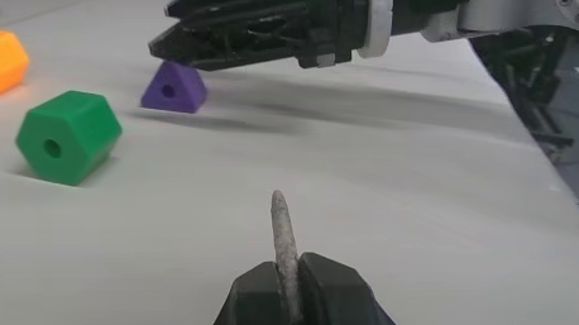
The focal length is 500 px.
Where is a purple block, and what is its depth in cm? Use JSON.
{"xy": [176, 89], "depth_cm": 26.3}
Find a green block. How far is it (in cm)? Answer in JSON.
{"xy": [66, 137], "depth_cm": 18.6}
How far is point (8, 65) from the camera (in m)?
0.269
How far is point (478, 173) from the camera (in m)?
0.235
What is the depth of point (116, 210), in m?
0.186
